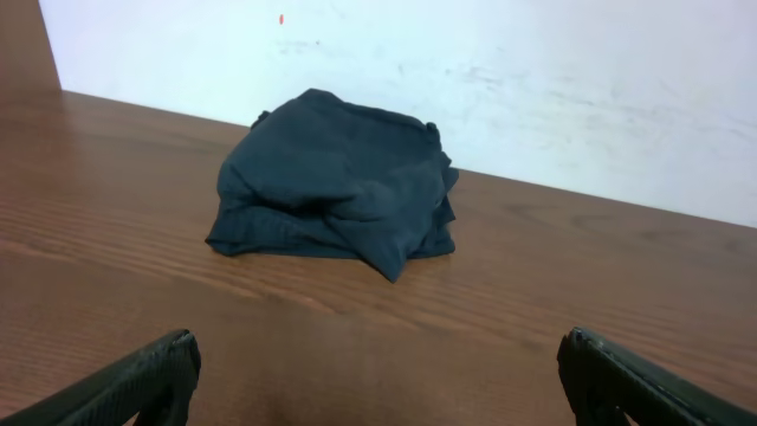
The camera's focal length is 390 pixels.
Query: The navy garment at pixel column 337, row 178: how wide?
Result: 225 mm
